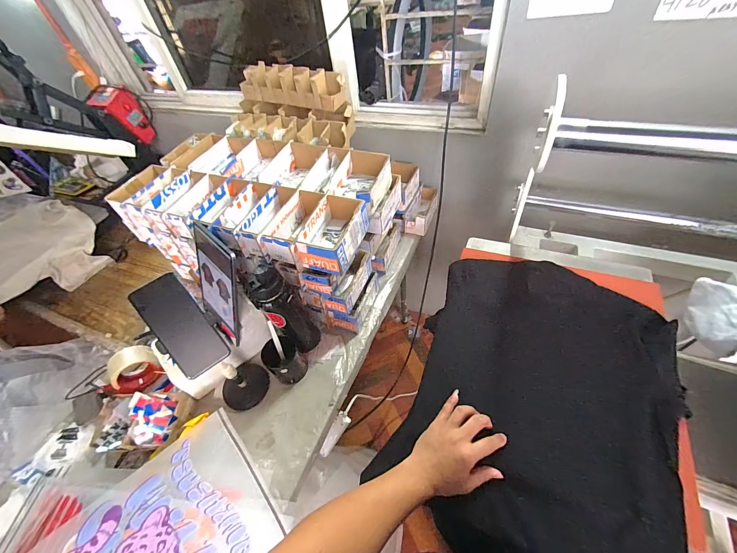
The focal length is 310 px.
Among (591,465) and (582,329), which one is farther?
(582,329)

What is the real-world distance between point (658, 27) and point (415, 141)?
1.901 ft

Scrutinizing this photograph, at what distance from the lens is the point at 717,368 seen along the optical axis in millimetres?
632

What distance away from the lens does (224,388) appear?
2.466 feet

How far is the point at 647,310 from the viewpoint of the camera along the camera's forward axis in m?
0.604

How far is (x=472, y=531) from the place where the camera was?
0.497 meters

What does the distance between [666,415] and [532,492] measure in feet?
0.796

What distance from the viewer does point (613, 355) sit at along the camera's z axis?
55.1cm

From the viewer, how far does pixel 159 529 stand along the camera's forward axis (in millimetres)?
523

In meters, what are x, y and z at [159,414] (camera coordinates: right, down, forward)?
(-0.469, 0.309, 0.704)

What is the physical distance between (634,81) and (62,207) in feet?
6.337

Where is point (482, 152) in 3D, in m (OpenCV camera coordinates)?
(0.343, -0.373, 0.941)

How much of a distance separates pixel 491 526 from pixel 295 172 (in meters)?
0.880

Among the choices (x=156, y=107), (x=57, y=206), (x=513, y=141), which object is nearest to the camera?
(x=513, y=141)

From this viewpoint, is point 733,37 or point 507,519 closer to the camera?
point 507,519

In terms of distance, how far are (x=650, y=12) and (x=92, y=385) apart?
1.490 meters

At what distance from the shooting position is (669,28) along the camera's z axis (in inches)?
24.42

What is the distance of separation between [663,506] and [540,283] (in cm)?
38.2

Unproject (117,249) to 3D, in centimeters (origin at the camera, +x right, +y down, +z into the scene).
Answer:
(-99.6, -10.6, 124.5)

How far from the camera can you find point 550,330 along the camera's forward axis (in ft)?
1.999

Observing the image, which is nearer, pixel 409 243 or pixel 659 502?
pixel 659 502

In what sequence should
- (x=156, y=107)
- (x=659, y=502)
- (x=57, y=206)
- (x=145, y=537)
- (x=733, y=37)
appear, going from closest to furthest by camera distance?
(x=659, y=502) < (x=145, y=537) < (x=733, y=37) < (x=57, y=206) < (x=156, y=107)

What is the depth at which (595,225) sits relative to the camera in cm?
99.7
